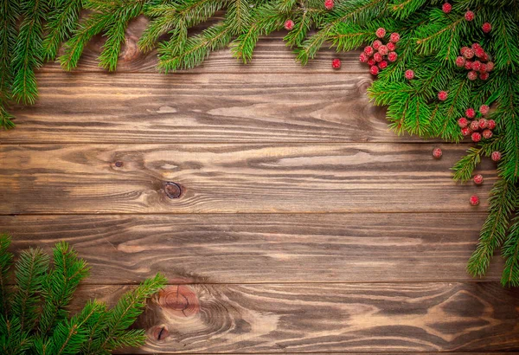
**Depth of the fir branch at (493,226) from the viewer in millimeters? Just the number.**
881

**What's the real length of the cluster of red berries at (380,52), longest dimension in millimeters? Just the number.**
58

